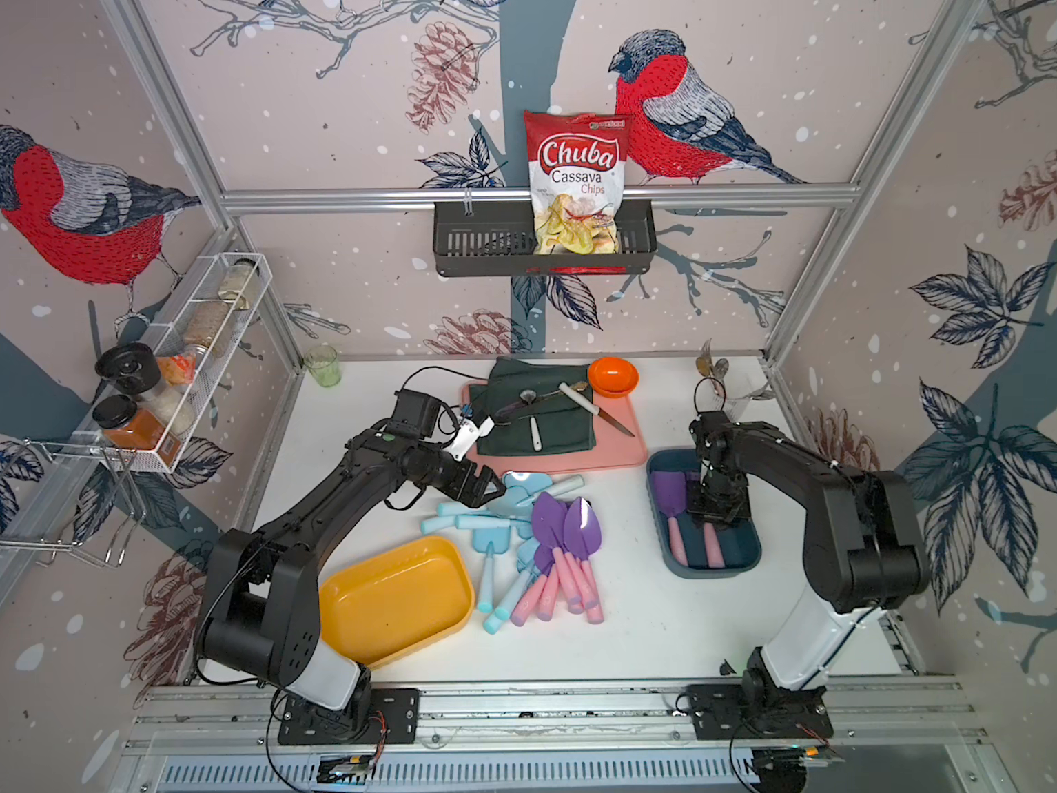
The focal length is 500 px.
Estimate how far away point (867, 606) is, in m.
0.523
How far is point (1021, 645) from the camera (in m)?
0.679
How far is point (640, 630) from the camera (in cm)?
82.9
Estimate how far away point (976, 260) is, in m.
0.724
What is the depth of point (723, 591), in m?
0.859
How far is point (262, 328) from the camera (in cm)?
114.2
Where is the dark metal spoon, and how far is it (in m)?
(526, 396), 1.152 m
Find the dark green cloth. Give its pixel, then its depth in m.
(549, 406), 1.126 m
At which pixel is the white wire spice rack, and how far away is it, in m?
(173, 367), 0.696 m
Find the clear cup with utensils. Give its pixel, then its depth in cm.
(716, 371), 102.9 cm
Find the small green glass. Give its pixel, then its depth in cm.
(321, 360), 118.6 cm
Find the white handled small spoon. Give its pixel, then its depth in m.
(537, 443), 1.057 m
